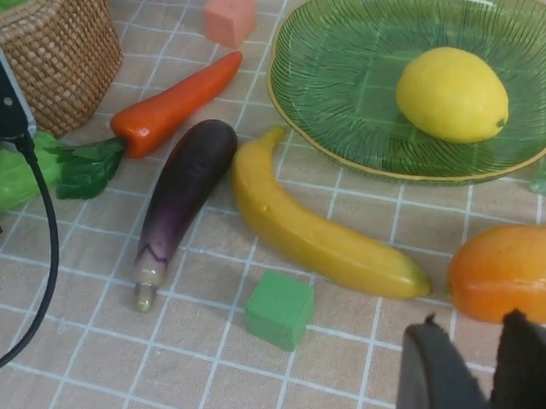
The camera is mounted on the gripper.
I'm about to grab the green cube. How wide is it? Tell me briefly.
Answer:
Looks like 4cm.
